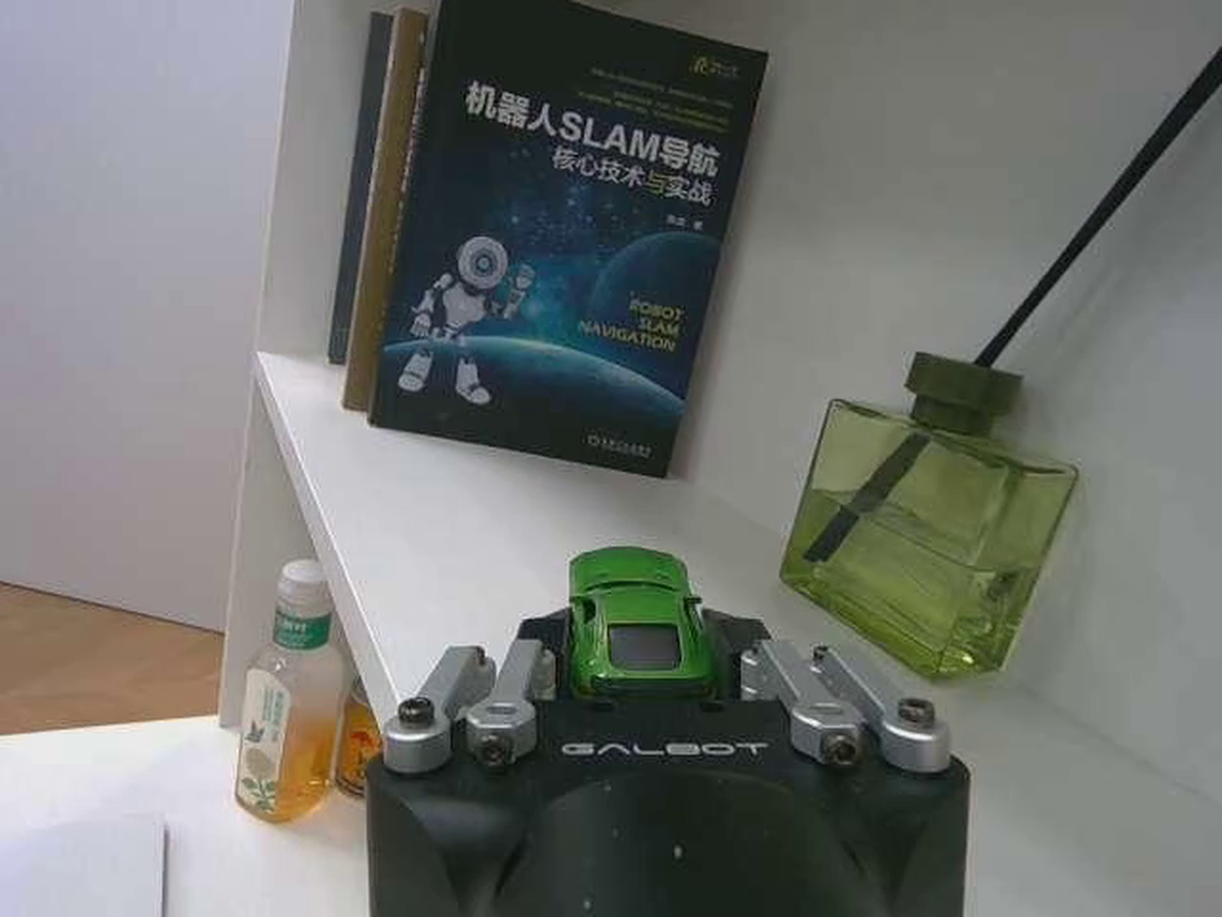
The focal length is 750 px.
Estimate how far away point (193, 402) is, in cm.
192.6
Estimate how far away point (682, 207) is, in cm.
44.2
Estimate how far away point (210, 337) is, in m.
1.880
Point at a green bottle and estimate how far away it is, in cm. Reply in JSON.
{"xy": [927, 524], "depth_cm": 28.6}
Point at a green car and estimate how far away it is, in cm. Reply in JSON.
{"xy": [638, 631], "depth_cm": 19.1}
